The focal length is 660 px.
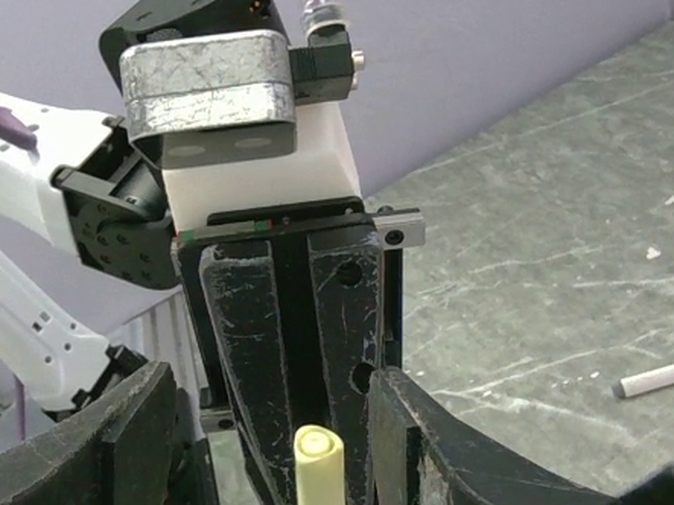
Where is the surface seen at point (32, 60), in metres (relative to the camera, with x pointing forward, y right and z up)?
(0.678, -0.316, 0.199)

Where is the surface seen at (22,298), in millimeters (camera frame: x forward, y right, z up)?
(481, -237, -35)

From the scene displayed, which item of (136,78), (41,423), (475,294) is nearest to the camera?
(136,78)

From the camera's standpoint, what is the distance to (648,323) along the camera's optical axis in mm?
525

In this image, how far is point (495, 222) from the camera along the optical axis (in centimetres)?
70.3

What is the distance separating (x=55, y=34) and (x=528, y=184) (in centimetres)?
52.0

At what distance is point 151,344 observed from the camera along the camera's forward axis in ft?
2.63

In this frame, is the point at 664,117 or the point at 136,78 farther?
the point at 664,117

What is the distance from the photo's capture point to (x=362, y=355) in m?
0.20

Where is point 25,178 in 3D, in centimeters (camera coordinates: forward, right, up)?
(31.9, -15.4, 3.6)

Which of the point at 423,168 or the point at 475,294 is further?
the point at 423,168

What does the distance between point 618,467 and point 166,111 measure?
1.344ft

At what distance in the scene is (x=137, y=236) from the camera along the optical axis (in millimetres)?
302

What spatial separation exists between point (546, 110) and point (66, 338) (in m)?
0.61

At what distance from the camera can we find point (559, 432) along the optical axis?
19.10 inches

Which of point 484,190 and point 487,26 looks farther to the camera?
point 487,26

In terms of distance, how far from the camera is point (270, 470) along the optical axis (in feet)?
0.64

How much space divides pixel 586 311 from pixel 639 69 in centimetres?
38.7

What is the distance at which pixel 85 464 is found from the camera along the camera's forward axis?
8.5 centimetres

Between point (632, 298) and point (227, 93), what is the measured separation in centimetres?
47.8

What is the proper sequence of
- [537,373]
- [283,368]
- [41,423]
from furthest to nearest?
[41,423] > [537,373] > [283,368]

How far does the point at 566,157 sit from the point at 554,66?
7.39 inches

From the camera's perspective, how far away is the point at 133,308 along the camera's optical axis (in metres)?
0.86
